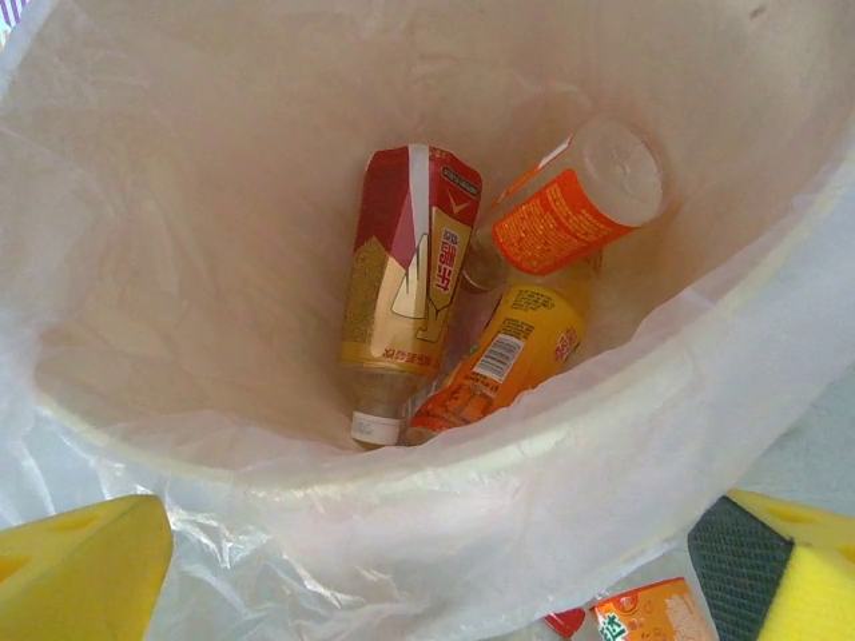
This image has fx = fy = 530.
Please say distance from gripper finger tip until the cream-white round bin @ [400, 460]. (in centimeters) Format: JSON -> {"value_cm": 1.4}
